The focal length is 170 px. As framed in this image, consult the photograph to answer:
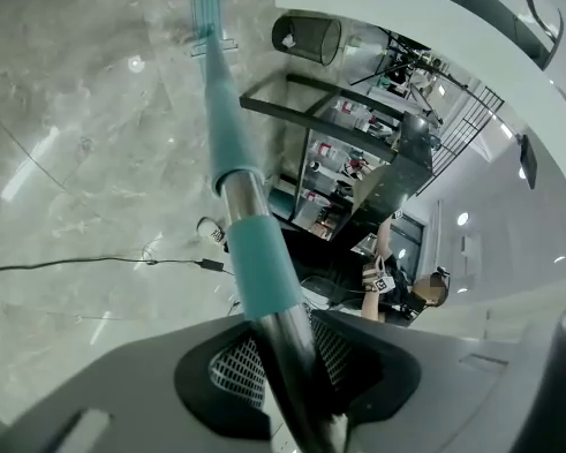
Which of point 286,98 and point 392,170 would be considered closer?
point 392,170

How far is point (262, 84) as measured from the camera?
29.82 inches

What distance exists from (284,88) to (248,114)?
0.351m

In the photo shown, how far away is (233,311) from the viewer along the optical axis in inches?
108.31

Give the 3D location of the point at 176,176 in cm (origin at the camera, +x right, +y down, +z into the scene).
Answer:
(-43.6, -20.3, 64.6)

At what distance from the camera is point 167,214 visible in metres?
0.697

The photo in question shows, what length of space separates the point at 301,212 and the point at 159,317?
1.319m

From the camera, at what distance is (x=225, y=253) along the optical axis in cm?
145.2

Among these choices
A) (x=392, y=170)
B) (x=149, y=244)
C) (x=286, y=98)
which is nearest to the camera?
(x=392, y=170)

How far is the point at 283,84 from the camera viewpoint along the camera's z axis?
2.936 feet

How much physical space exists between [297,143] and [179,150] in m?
0.995

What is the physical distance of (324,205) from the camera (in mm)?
1206

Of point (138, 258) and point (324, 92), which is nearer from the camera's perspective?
point (138, 258)

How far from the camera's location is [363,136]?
1.858 ft

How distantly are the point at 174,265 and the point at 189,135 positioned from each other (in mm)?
695

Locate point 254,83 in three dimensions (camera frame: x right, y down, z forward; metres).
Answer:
(-0.148, -0.697, 0.707)

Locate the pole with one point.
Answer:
(269, 314)

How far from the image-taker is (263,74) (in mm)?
716
